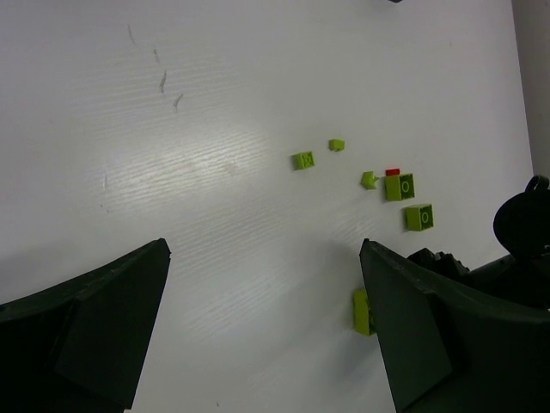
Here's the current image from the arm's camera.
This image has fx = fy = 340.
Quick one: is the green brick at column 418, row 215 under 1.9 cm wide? Nope.
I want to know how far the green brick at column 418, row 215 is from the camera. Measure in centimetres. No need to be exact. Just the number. 44
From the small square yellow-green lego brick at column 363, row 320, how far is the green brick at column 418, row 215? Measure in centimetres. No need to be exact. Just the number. 16
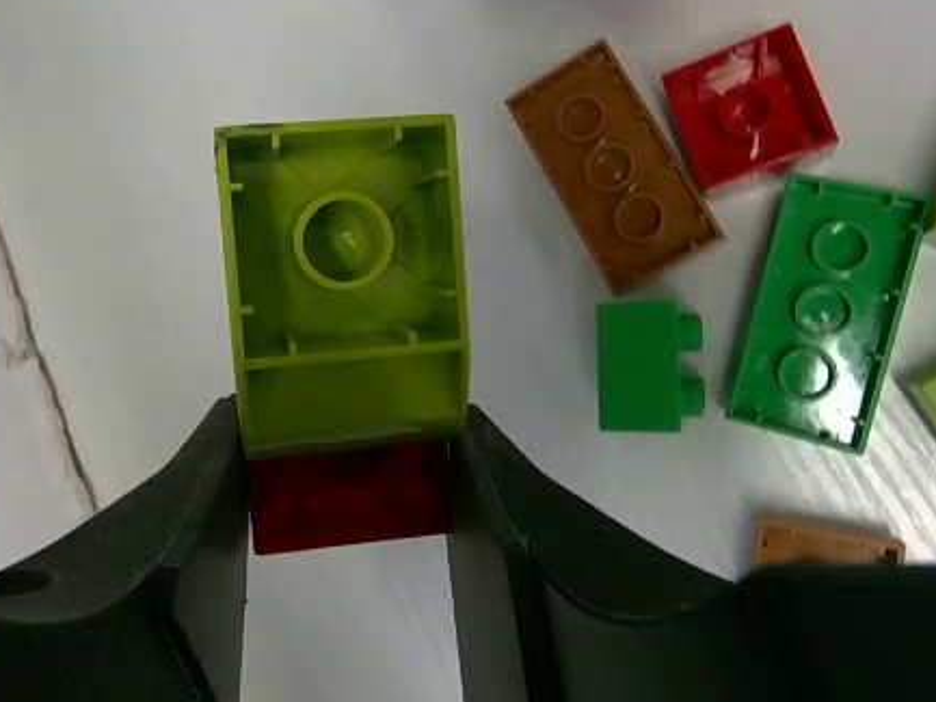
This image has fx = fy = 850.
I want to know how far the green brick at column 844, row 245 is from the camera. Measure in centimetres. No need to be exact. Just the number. 21
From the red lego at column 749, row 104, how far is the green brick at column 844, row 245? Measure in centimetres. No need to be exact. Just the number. 4
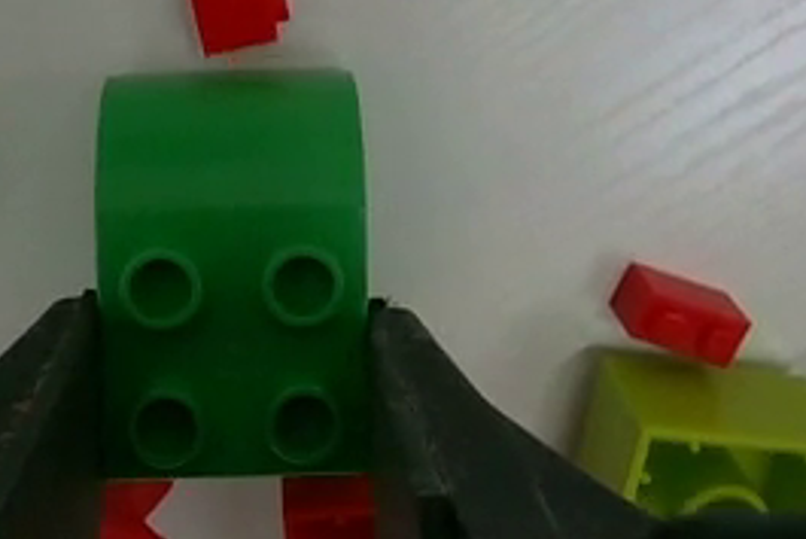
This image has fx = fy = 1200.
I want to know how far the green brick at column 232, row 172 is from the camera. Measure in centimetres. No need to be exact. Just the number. 14
